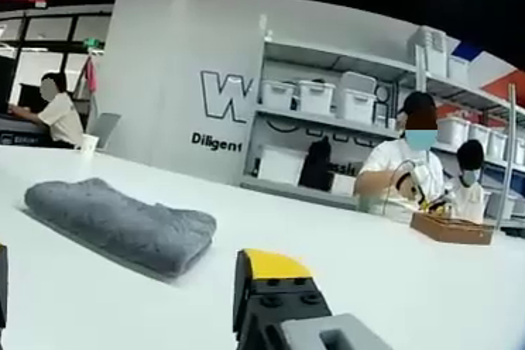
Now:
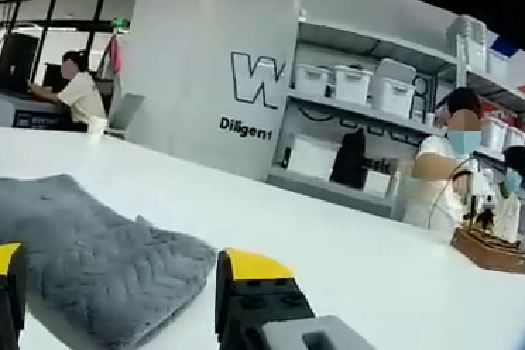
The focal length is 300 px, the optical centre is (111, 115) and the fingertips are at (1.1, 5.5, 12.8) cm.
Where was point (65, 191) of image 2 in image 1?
[100, 189]
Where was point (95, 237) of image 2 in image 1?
[127, 218]
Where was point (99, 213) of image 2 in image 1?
[127, 203]
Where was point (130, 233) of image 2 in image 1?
[153, 213]
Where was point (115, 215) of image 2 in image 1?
[139, 203]
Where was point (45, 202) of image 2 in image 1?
[89, 197]
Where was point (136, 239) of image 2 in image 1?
[161, 215]
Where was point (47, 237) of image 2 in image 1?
[96, 221]
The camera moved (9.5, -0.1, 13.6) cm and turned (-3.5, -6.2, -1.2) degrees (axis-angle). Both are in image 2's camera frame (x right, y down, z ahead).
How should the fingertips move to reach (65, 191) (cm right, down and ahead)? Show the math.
Match in image 1: (100, 189)
Lens distortion: small
Corrected for the turn = (100, 189) rotated by (3.5, 6.2, 1.2) degrees = (131, 170)
Disparity in x = 131 - 65 = 66 px
Pixels from centre = 131 - 111 = 20 px
Depth = (focal length · move right - pixels from centre · move ahead) / disparity = (300 · 9.5 - 20 · 13.6) / 66 = (2850 - 272) / 66 = 2578 / 66 = 39.1 cm
Right of the camera ≈ -6.2 cm
Down from the camera ≈ 10.2 cm
Offset = (right, down, depth) - fingertips = (-6.2, 10.2, 39.1) - (1.1, 5.5, 12.8) = (-7.3, 4.7, 26.3) cm
Between the fingers? no
